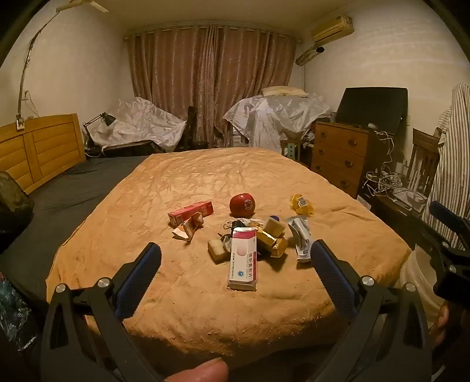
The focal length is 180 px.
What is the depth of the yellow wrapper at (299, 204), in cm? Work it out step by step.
Actual size ≈ 9.4 cm
Endpoints: (291, 197), (313, 216)
Size in pixels = √((313 - 291)² + (216 - 197)²) = 29 px
Depth = focal length × actual size / size in pixels = 180 × 9.4 / 29 = 58.3 cm
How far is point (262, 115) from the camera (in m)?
2.062
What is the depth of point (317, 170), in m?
1.865
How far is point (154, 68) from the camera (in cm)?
207.6
